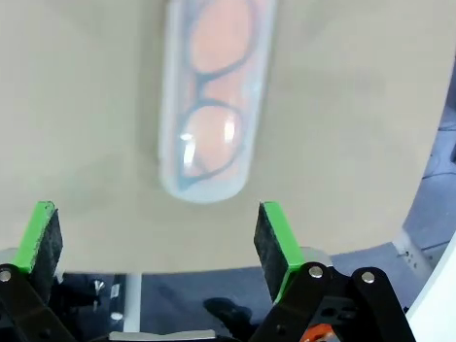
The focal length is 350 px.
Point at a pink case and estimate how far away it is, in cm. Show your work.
Position in the image: (210, 75)
Edges: (162, 73), (264, 84)
Apparent size = √((264 - 162)² + (84 - 73)²) = 103 px
True size ≈ 7.2 cm
Depth = focal length · true size / apparent size = 350 · 7.2 / 103 = 24.5 cm
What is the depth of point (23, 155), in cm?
25.0
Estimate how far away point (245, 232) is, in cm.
29.4
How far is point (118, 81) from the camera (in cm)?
23.3
